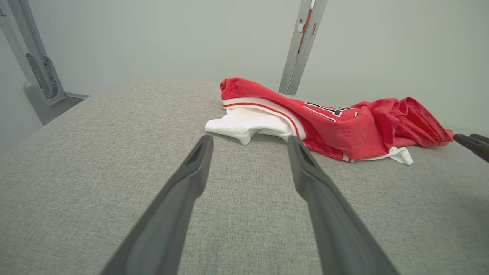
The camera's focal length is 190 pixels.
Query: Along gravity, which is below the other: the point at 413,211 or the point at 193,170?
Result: point at 413,211
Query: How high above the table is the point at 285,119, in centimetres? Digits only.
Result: 3.6
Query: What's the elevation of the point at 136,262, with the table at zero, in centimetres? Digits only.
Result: 11.5
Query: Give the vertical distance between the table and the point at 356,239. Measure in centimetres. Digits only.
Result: 12.4
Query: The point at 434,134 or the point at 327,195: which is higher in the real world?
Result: point at 327,195
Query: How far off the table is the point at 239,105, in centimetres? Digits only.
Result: 1.6
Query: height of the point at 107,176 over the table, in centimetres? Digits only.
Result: 0.0
